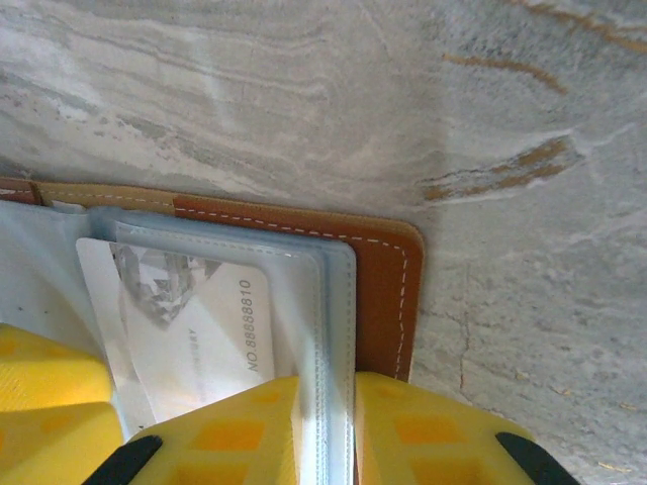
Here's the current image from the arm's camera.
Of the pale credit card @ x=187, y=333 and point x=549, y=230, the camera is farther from the pale credit card @ x=187, y=333.
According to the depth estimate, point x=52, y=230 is 10.5 cm from the camera.
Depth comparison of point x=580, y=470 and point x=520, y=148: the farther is point x=580, y=470.
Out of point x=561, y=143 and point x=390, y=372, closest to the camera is point x=561, y=143.
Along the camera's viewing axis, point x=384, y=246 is 7.6 cm out.
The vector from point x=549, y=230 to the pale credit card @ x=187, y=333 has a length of 8.3 cm.
